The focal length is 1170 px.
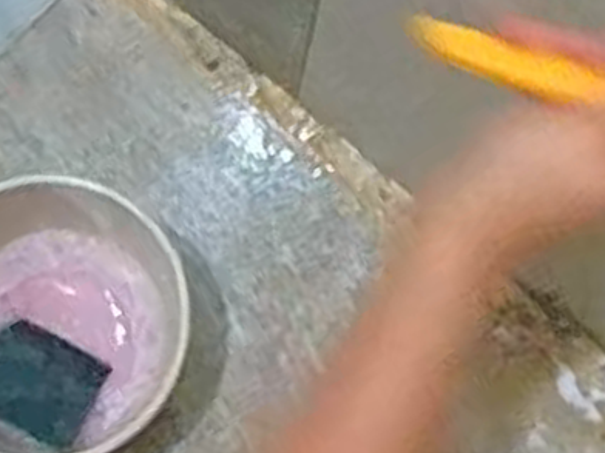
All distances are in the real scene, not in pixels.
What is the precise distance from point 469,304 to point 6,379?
0.436 m

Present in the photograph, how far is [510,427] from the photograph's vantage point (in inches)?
31.67

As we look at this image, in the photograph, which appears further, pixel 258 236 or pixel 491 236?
pixel 258 236

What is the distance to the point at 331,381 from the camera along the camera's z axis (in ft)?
1.397

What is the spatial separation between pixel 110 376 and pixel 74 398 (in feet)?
0.090

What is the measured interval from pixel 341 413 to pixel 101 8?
0.513 metres

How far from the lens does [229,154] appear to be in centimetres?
83.5

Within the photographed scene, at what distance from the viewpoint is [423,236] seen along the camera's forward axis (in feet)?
1.391

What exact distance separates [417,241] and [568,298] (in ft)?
1.374

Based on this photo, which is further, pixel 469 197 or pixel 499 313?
pixel 499 313

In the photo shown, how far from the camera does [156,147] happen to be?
834mm

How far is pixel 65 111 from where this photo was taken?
0.833 metres

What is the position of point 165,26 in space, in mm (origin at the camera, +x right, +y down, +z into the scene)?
(-101, -148, 856)

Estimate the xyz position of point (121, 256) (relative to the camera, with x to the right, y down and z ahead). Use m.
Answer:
(-0.125, 0.021, 0.802)

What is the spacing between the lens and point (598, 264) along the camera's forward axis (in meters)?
0.810

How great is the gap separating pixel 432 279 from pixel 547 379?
0.414 meters

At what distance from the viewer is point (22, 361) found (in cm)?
77.8

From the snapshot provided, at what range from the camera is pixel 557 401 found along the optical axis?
0.808 meters

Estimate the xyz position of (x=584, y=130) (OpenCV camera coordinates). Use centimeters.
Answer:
(9.8, -3.4, 41.8)

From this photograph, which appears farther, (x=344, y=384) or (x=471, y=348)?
(x=471, y=348)

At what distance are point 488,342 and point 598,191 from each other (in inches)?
16.02
